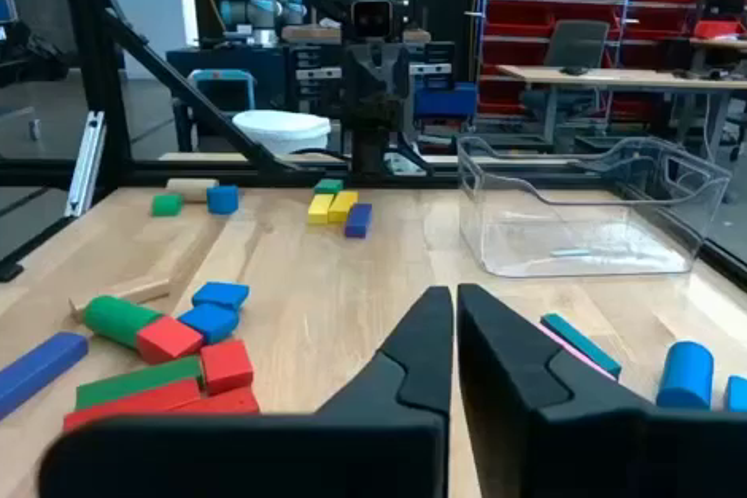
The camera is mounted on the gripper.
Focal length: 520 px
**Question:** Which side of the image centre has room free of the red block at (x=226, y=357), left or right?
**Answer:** Right.

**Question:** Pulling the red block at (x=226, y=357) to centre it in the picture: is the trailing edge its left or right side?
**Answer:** Left.

